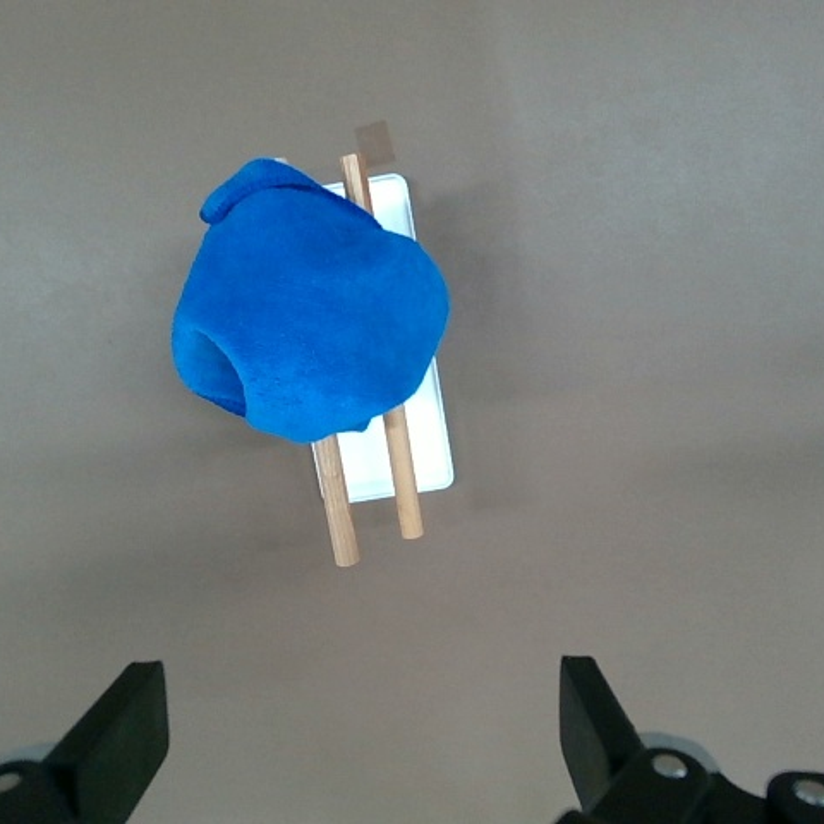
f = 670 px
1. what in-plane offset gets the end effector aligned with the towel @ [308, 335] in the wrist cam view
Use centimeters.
4.1 centimeters left, 8.9 centimeters up.
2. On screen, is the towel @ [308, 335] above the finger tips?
Yes.
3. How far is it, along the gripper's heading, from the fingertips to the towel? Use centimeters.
About 18.0 centimeters.
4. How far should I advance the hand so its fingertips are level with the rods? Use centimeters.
About 26.4 centimeters.
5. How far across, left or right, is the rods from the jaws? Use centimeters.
0.7 centimeters right.
